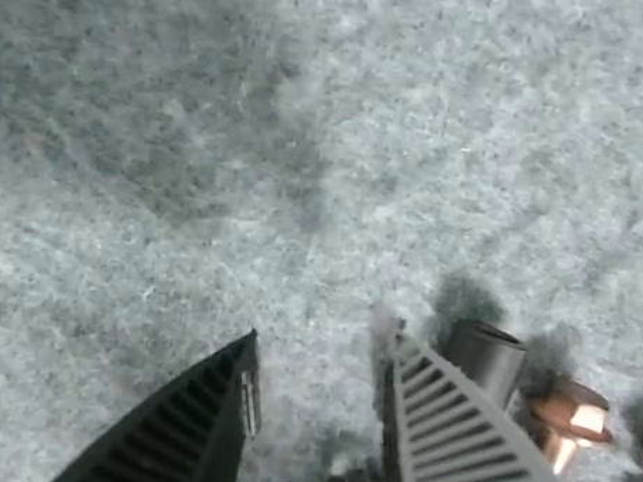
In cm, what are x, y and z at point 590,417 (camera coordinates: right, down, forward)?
(6.3, 4.2, 15.3)

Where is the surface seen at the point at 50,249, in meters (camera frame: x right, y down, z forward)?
(-0.062, 0.002, 0.143)

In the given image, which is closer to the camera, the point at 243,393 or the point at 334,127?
the point at 243,393

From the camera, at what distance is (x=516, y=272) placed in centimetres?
15.8

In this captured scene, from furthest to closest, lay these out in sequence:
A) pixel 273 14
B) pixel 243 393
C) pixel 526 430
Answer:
pixel 526 430
pixel 273 14
pixel 243 393

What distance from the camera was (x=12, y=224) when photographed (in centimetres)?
14.1

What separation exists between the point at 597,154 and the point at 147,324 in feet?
0.374

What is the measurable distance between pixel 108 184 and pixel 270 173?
0.037 meters

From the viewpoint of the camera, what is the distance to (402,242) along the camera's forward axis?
15.3 centimetres

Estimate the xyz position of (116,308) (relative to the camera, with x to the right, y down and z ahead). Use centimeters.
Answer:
(-4.8, 1.6, 14.7)

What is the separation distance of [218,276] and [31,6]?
0.071 m

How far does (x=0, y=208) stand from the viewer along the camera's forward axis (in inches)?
5.53

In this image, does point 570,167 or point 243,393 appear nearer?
point 243,393

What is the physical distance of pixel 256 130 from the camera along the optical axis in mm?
145

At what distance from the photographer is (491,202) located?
15.5 cm

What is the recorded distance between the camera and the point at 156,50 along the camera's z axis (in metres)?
0.140

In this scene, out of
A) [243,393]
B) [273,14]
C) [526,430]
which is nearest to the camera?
[243,393]

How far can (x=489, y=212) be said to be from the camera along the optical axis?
0.155m

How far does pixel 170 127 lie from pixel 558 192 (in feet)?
0.305

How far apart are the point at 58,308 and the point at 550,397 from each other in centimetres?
12.0

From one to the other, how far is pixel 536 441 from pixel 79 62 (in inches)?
5.61

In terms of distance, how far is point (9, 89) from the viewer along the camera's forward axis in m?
0.138

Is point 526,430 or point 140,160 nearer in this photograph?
point 140,160
